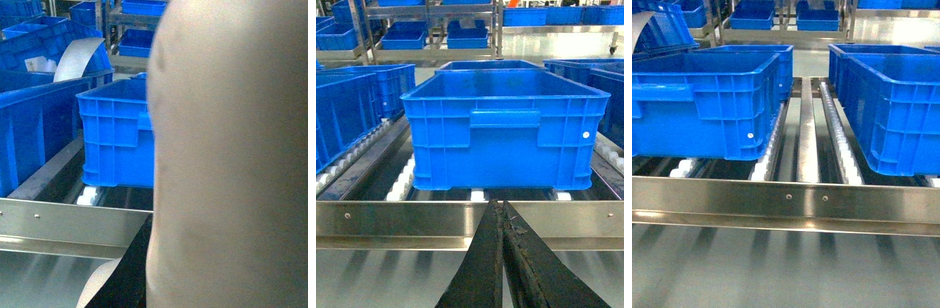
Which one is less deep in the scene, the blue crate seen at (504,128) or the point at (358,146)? The blue crate seen at (504,128).
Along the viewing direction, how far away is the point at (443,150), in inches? Depth: 16.5 inches.
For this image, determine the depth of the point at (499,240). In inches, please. I'd say 3.0 inches.
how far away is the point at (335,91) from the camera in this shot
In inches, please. Roughly 22.9 inches.
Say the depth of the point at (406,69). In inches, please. The camera is 40.5 inches from the point at (406,69).
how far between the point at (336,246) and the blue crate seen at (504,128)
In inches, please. About 13.7 inches.
